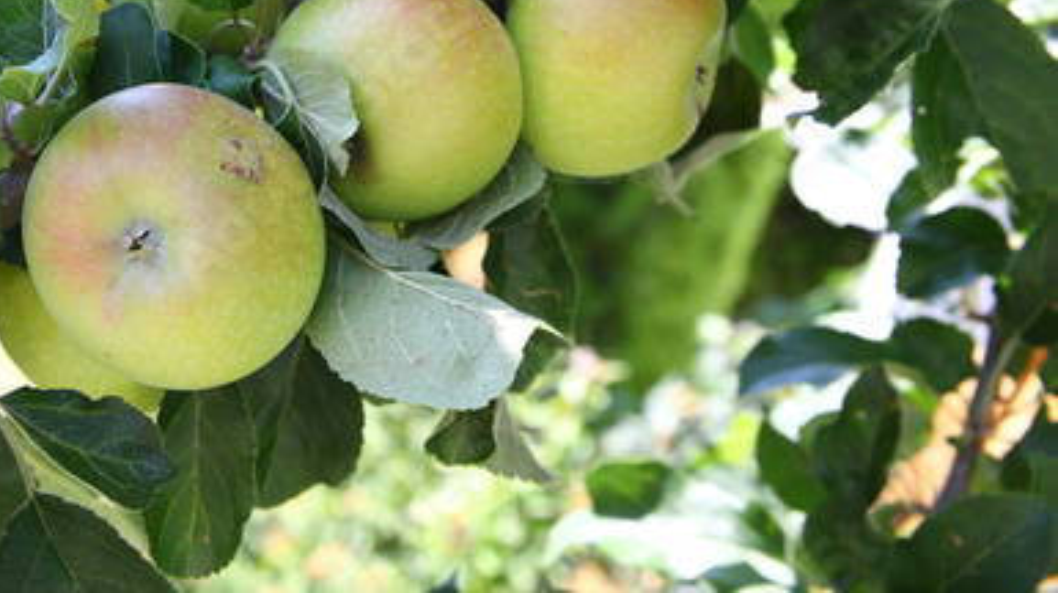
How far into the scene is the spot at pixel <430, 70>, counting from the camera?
0.459 m.
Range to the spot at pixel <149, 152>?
0.427 m.
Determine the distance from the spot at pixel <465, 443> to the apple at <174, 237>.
0.095 m.
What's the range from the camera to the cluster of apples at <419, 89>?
0.460 m.
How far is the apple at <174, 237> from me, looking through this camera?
0.426 m.
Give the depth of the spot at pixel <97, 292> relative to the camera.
0.428 m.
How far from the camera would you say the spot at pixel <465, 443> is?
0.458 m.
